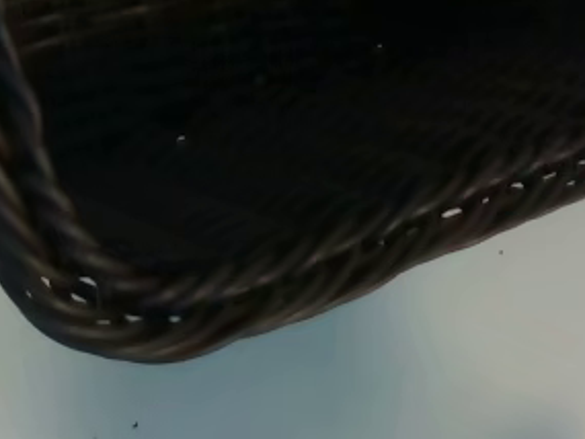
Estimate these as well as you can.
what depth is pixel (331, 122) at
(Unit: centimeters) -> 23.0 centimeters
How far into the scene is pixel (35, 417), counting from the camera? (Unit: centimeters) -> 23.3 centimeters
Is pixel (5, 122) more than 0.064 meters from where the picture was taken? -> yes
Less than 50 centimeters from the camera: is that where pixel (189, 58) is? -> yes
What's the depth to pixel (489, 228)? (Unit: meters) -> 0.204 meters
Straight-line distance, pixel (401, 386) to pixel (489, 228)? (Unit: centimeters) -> 9.6 centimeters
